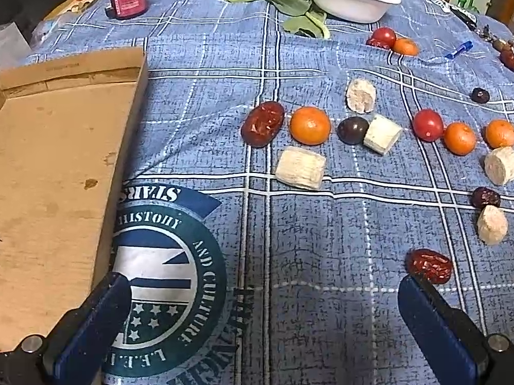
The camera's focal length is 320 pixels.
- Planning a pinch grasp on the red date @ 262,124: how wide is it?
A) 0.016 meters
B) 0.027 meters
- B
- What's the z-distance of the red date @ 262,124 from the camera?
A) 0.239 meters
B) 0.113 meters
- A
- Estimate the camera's range to the white bowl.
A) 0.728 meters
B) 0.093 meters
C) 0.184 meters
D) 0.366 meters
- D
